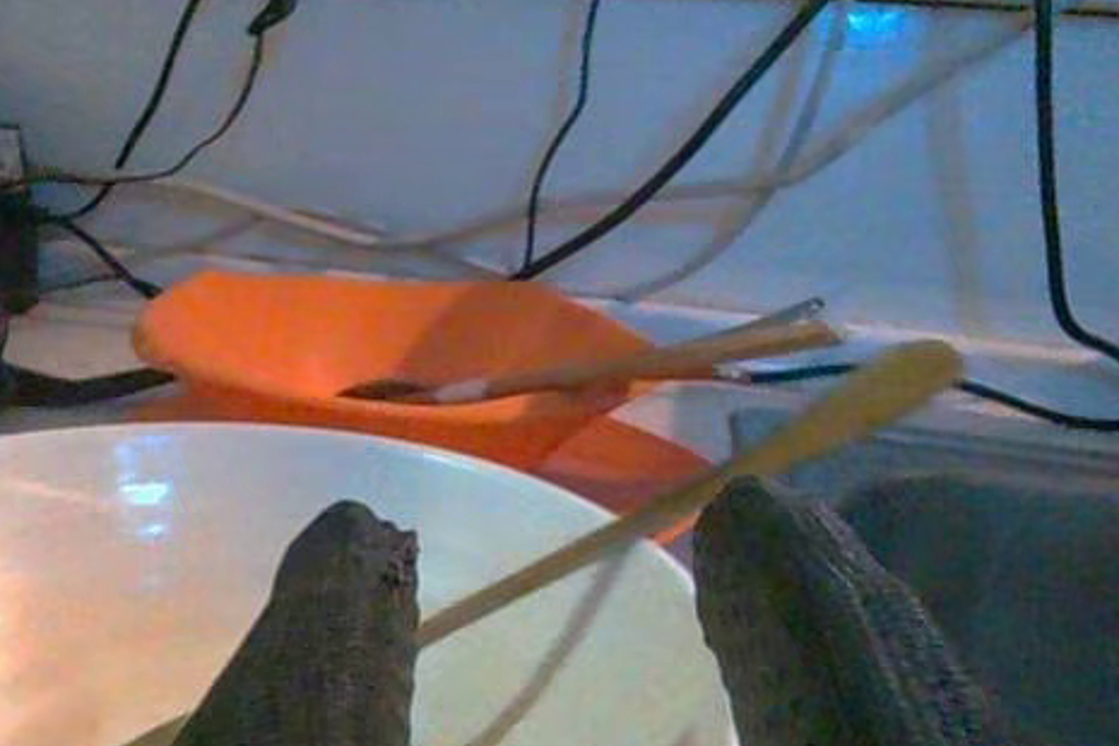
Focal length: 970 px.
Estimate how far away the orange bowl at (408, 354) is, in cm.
35.2
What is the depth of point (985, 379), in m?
0.500
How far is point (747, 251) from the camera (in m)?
0.507
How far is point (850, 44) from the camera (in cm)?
45.7
